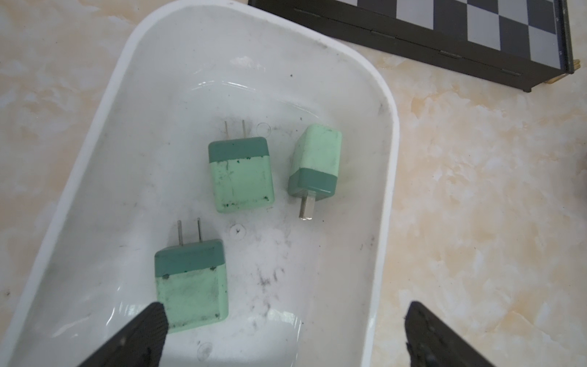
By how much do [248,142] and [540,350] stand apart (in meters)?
0.315

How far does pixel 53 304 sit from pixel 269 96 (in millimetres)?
177

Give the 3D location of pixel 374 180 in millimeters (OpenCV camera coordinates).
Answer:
(52, -2, 157)

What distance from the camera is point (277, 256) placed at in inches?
7.37

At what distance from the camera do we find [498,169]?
251mm

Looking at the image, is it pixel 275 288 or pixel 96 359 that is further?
pixel 275 288

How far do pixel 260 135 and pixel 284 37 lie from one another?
7.0cm

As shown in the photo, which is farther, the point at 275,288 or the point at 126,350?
the point at 275,288

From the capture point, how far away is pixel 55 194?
16.2 centimetres

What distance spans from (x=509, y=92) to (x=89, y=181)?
379 mm

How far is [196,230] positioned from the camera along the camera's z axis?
0.176 metres

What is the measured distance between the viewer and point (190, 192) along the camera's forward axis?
0.179 metres

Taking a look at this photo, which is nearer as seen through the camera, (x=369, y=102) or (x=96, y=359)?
(x=96, y=359)

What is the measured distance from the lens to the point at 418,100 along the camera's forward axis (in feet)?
0.789

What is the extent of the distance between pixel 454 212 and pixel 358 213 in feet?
0.414

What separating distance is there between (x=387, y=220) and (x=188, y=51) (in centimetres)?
16.3

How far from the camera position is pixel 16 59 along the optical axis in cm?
16.7

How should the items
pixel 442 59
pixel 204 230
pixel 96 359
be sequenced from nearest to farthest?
pixel 96 359 → pixel 204 230 → pixel 442 59

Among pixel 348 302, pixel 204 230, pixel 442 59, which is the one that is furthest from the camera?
pixel 442 59

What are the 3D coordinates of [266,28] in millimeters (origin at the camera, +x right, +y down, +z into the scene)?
(-17, -90, 150)

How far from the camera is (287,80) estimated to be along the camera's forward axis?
189mm

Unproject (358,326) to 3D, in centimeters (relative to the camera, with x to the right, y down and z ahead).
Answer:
(3.5, 7.3, 13.6)

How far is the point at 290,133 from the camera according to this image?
20.4 centimetres
